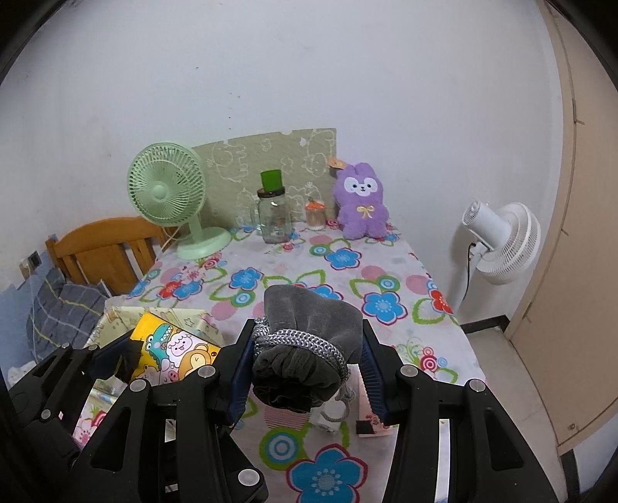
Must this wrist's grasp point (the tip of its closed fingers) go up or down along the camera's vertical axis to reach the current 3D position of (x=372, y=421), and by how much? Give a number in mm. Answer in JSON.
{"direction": "down", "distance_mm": 144}

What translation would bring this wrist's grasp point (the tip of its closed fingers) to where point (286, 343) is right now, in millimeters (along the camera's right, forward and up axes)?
(-9, -42, 7)

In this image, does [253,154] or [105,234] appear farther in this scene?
[105,234]

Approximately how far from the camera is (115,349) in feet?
0.34

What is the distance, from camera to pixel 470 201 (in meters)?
0.69

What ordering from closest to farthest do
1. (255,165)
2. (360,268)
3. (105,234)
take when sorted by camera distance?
1. (360,268)
2. (255,165)
3. (105,234)

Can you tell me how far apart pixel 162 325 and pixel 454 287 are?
1.07 metres

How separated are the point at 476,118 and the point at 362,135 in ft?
1.41

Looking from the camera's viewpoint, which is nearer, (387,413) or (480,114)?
(387,413)

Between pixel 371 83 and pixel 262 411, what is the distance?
778 millimetres

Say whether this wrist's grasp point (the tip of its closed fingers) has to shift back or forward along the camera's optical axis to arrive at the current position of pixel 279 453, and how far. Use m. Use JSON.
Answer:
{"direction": "forward", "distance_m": 0.077}

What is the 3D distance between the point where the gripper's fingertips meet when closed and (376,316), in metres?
0.28

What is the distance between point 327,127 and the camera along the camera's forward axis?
0.59 m

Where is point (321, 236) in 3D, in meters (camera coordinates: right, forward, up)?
(0.039, 0.639, 0.078)

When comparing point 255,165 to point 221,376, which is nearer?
point 221,376

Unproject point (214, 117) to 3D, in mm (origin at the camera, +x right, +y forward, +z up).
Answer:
(-268, 559, 431)

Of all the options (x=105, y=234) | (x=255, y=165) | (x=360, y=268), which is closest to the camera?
(x=360, y=268)

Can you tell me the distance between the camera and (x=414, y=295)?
1.347 ft

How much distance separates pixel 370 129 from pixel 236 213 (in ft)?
1.59

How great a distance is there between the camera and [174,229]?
73.4 cm

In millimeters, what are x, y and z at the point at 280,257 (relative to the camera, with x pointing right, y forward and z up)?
(-62, 563, 18)

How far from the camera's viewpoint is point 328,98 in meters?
0.54

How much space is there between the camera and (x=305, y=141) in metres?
0.61

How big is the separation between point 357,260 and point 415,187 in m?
0.37

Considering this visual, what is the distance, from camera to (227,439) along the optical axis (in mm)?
67

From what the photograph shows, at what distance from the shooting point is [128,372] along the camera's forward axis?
10.0cm

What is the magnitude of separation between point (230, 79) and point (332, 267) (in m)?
0.60
